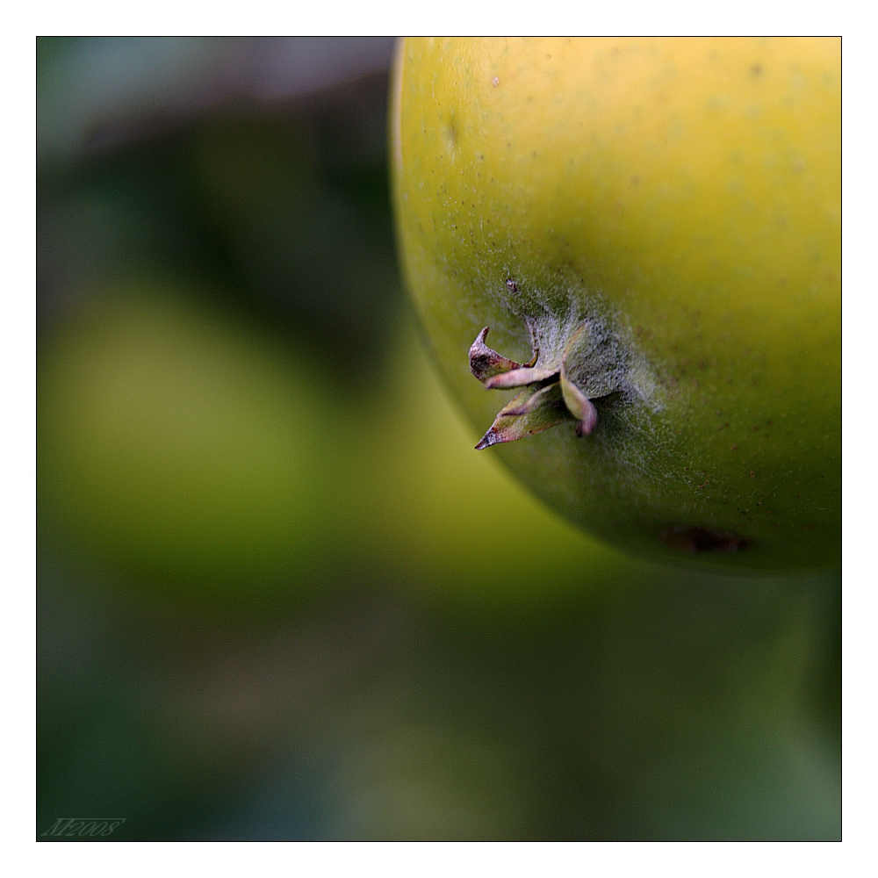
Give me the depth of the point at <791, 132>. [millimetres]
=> Approximately 128 mm.
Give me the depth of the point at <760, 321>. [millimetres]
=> Approximately 132 mm.
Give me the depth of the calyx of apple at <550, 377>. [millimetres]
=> Approximately 138 mm.
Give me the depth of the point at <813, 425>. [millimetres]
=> Approximately 139 mm.
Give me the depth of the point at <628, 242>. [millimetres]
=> Approximately 134 mm.
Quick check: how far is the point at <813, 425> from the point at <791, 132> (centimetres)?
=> Approximately 3 cm.
